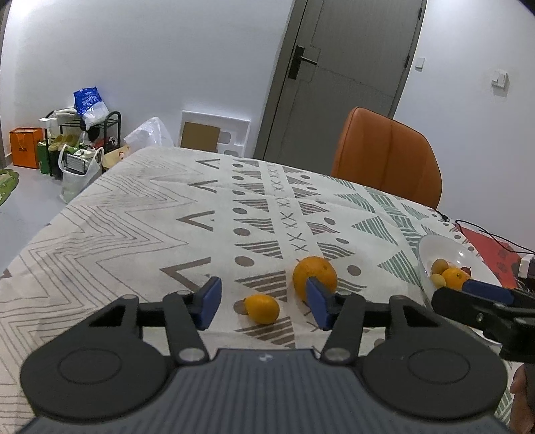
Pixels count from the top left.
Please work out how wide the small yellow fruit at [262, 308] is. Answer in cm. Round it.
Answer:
3 cm
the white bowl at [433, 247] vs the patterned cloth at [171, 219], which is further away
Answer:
the white bowl
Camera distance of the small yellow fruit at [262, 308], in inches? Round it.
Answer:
7 in
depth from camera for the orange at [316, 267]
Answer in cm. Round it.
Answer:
21 cm
